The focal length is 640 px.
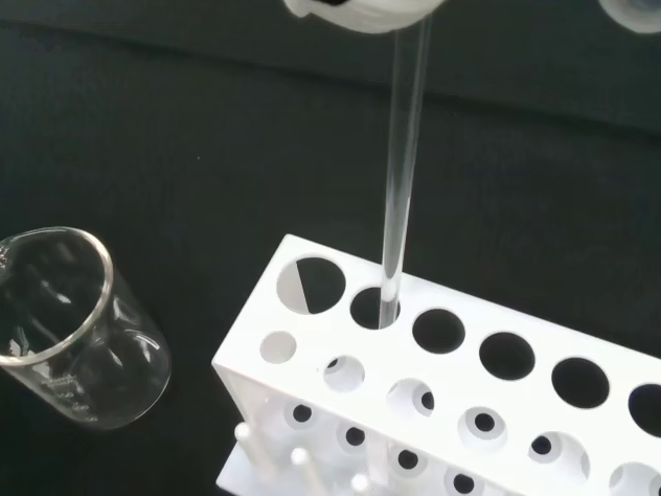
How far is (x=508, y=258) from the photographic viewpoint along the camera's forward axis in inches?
15.30

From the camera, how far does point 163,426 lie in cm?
35.0

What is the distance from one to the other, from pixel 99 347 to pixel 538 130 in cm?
31.6

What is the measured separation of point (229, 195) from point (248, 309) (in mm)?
165

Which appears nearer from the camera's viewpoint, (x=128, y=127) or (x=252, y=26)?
(x=128, y=127)

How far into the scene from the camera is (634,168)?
1.371ft

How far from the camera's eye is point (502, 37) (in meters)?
0.497

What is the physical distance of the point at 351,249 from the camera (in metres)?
0.402

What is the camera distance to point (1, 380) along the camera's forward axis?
1.221 feet

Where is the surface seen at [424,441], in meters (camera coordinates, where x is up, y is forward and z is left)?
(-0.074, 0.245, -0.036)

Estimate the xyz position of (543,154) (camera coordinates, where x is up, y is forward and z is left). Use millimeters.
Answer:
(63, 431, -143)

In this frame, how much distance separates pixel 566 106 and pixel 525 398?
272 mm

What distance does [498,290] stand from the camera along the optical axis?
37.8cm

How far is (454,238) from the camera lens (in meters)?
0.400

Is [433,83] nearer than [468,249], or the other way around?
[468,249]

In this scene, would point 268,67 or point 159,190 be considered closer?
point 159,190

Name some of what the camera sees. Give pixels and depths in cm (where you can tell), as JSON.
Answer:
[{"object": "clear glass rod", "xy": [402, 162]}, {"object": "clear glass beaker", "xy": [62, 329]}, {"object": "white test tube rack", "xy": [455, 393], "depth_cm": 25.4}]

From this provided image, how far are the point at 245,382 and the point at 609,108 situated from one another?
0.327 meters
